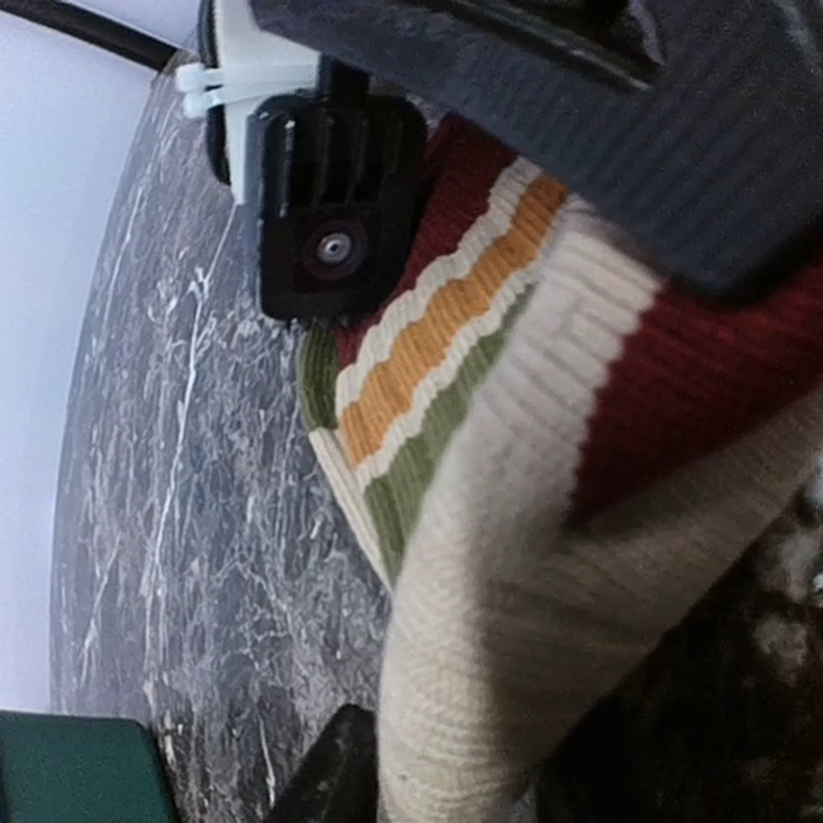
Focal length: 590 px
[request] Based on the wrist camera, what up or down move of the end effector aligns it with the green bin located at <55, 767>?
[reply] Down by 12.2 cm
[request] Quick check: fingertips to the green bin located at <55, 767>, along the approach axis, how far?
[reply] About 4.0 cm
[request] Looking at the gripper, is the green bin located at <55, 767> off to its left or its right?
[reply] Left
